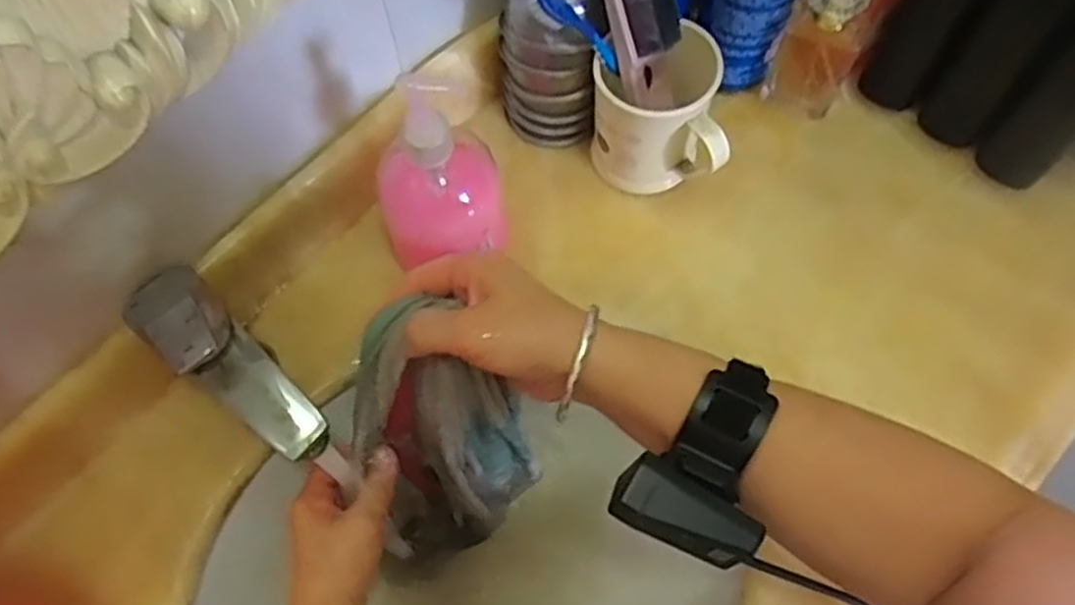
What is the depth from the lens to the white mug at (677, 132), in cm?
54.2
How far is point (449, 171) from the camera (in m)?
0.468
